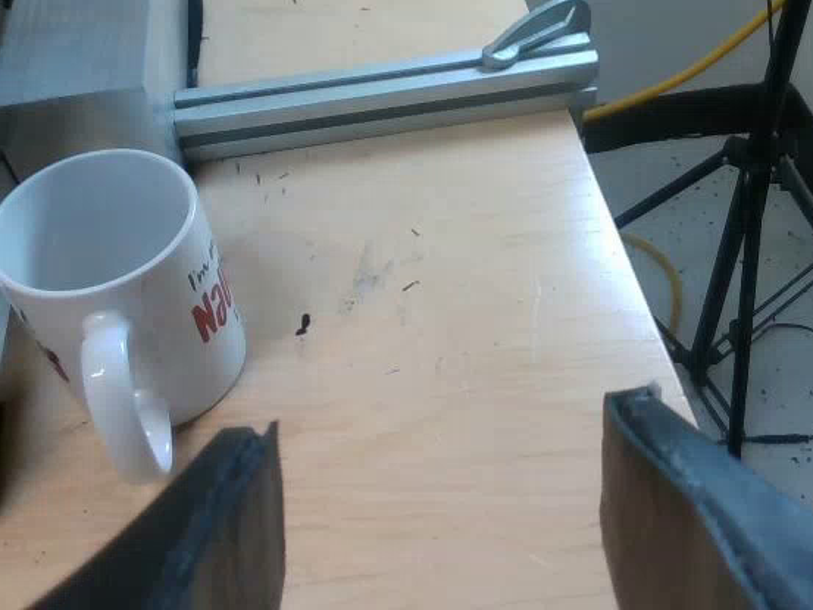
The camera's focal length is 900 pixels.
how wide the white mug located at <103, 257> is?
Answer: The white mug located at <103, 257>: about 7.7cm.
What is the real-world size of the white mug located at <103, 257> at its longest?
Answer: About 12.1cm, I think.
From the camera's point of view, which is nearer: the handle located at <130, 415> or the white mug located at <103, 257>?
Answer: That's the handle.
